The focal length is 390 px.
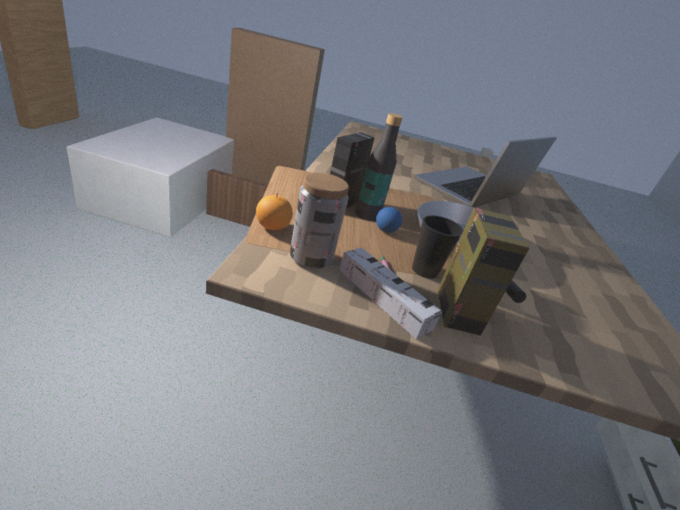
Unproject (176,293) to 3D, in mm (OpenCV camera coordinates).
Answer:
(-703, 166, 1670)

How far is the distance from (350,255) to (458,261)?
0.179 metres

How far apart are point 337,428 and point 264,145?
173.7 centimetres

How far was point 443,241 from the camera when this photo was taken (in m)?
0.692

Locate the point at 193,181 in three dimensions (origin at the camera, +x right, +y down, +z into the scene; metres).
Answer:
(-0.779, -0.395, 2.085)

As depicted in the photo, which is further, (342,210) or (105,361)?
(105,361)

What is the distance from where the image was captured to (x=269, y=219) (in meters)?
0.737

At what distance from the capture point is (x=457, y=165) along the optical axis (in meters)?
1.431

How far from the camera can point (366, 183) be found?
0.864m

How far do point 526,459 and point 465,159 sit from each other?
3.606ft

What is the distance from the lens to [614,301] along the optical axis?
824 mm

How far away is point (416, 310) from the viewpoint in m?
0.587

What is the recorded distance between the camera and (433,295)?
27.69 inches

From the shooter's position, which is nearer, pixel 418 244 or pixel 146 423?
pixel 418 244

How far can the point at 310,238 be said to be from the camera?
65.4 centimetres

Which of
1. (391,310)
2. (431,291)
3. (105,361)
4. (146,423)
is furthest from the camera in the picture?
(105,361)

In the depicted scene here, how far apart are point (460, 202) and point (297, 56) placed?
1.487m
